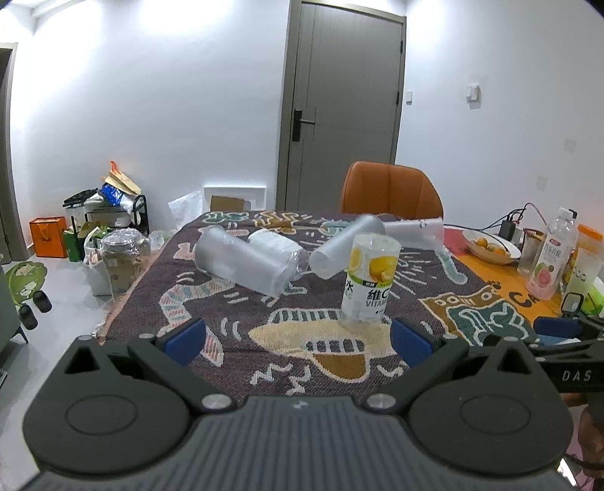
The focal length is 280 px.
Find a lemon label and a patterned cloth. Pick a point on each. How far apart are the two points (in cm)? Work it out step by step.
Lemon label: at (368, 278), depth ≈ 32.7 cm
Patterned cloth: at (234, 321), depth ≈ 36.9 cm
Offset across the image ≈ 18.2 cm
Depth offset = 36.9 − 32.7 = 4.2 cm
Straight-line distance = √(offset across the image² + depth offset²) = √(18.2² + 4.2²) = 18.7 cm
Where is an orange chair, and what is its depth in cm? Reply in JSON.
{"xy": [391, 189], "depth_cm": 110.3}
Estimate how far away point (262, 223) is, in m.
0.704
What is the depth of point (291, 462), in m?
0.041
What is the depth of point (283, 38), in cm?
150.2
